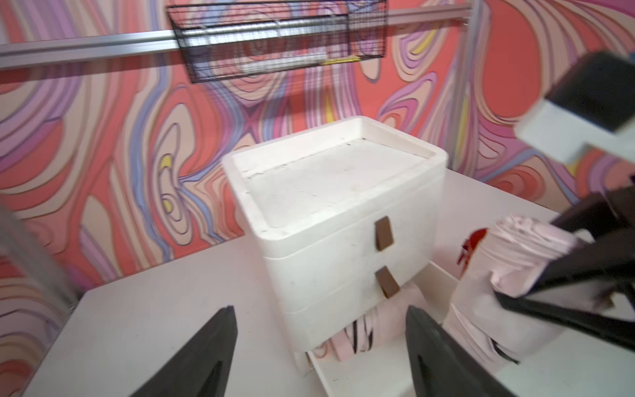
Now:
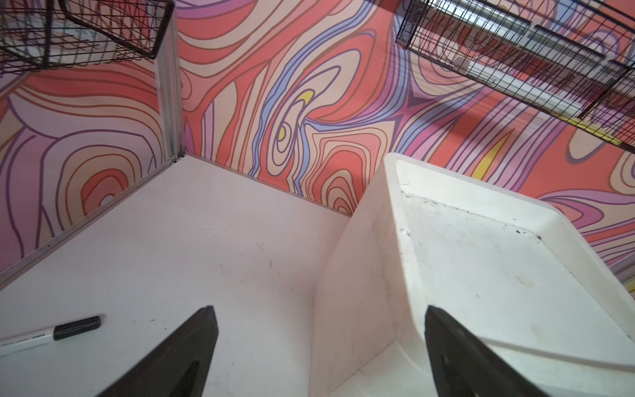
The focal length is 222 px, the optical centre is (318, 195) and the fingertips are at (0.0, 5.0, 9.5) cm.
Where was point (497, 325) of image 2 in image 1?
[326, 201]
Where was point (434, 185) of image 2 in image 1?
[274, 154]
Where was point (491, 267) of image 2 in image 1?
[326, 174]
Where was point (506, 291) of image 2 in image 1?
[334, 181]
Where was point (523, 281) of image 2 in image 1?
[348, 169]
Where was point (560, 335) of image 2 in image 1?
[370, 179]
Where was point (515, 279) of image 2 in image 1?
[342, 171]
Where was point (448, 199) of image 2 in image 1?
[292, 156]
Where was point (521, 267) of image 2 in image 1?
[347, 162]
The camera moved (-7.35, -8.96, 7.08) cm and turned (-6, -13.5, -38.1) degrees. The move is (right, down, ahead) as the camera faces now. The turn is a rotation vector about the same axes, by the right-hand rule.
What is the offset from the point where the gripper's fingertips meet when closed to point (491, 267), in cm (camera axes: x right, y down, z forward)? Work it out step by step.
In image 1: (326, 174)
Lens distortion: small
Without the rotation = (326, 174) rotated by (6, 13.5, 38.1) degrees = (396, 178)
Disparity in x = 396 - 491 = -95 px
Pixels from centre = 396 - 318 = 78 px
Depth = (focal length * move right - pixels from centre * move ahead) / disparity = (222 * (-7.35) - 78 * 7.08) / (-95) = (-1631.7 - 552.24) / (-95) = -2183.94 / (-95) = 23.0 cm
Right of the camera ~ 18.0 cm
Down from the camera ~ 7.0 cm
Offset = (right, down, depth) - fingertips = (18.0, 7.0, 23.0) - (0.0, 5.0, 9.5) = (18.0, 2.0, 13.5) cm
Would the fingertips close on that exact spot? no
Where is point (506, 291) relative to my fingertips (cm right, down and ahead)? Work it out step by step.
In image 1: (334, 181)
Lens distortion: small
Without the rotation = (334, 181) rotated by (6, 13.5, 38.1) degrees = (398, 189)
Disparity in x = 398 - 506 = -108 px
Pixels from centre = 398 - 318 = 80 px
Depth = (focal length * move right - pixels from centre * move ahead) / disparity = (222 * (-7.35) - 80 * 7.08) / (-108) = (-1631.7 - 566.4) / (-108) = -2198.1 / (-108) = 20.4 cm
Right of the camera ~ 17.2 cm
Down from the camera ~ 8.4 cm
Offset = (right, down, depth) - fingertips = (17.2, 8.4, 20.4) - (0.0, 5.0, 9.5) = (17.2, 3.4, 10.9) cm
Would the fingertips close on that exact spot? no
